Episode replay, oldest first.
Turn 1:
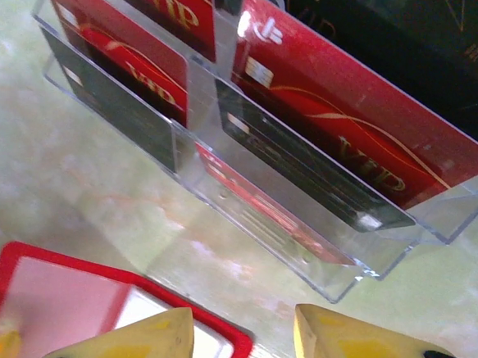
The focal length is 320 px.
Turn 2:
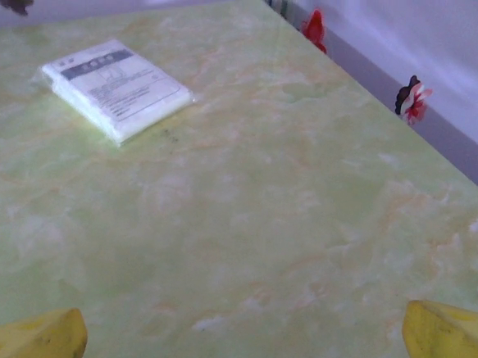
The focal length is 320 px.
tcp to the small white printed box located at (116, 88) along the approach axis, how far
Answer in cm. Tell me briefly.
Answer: Around 17.9 centimetres to go.
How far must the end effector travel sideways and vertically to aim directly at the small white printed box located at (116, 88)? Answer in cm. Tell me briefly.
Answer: 9.2 centimetres to the left and 4.6 centimetres up.
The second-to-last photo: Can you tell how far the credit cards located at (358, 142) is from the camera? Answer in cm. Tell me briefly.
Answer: Roughly 11.0 centimetres from the viewpoint.
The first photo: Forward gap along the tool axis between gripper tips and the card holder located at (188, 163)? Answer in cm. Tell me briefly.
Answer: 11.6 centimetres more.
